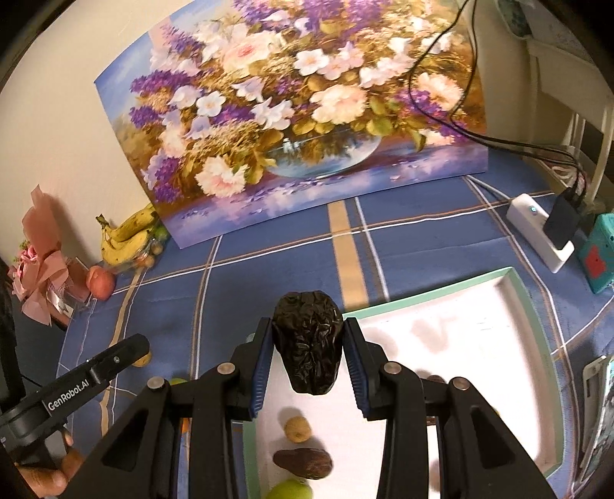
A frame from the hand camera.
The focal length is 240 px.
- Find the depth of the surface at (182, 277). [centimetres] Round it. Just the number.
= 36
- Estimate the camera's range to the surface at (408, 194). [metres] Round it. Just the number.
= 0.32
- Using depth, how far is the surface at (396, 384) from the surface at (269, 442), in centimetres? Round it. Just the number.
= 19
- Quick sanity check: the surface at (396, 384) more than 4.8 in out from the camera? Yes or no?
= No.
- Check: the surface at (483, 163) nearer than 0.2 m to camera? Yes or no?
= No.
